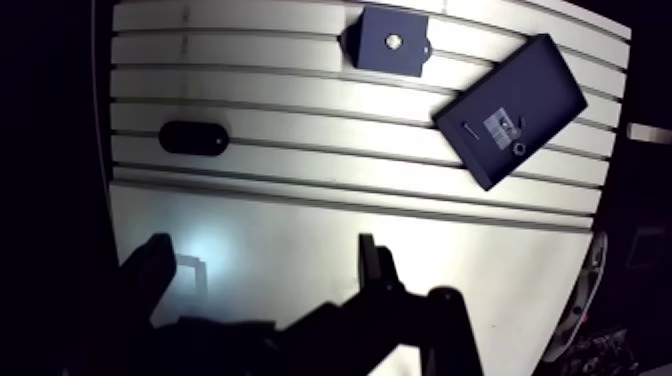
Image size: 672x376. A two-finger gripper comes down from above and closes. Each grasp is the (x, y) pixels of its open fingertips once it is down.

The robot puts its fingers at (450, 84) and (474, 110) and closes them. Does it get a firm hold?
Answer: Yes

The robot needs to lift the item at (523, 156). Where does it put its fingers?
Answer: [[486, 54], [505, 85]]

